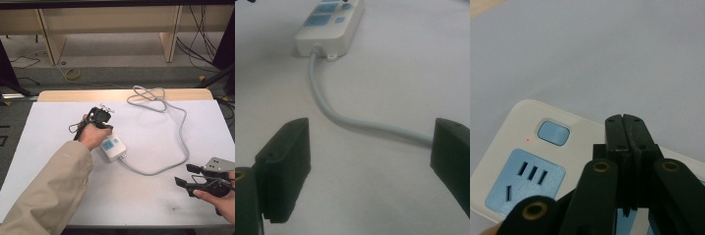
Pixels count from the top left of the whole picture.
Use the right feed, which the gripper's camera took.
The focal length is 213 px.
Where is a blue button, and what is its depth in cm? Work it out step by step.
Location: (553, 133)
Endpoints: (539, 127), (567, 139)
Apparent size = √((567 − 539)² + (139 − 127)²) = 30 px
Actual size ≈ 1.9 cm
Distance = focal length × actual size / apparent size = 213 × 1.9 / 30 = 13.5 cm
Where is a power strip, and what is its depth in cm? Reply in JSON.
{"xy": [515, 162], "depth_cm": 12.0}
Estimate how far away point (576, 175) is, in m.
0.12
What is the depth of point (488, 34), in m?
0.20
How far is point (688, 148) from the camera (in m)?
0.15
